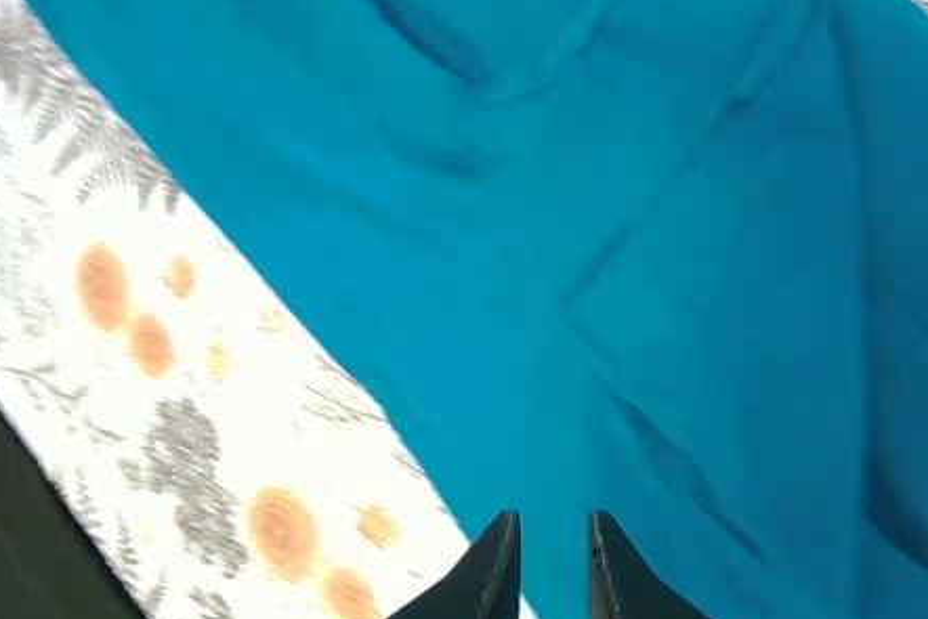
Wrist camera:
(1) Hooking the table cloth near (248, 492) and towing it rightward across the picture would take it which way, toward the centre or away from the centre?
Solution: toward the centre
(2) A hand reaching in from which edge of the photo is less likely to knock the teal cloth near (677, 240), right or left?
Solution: left
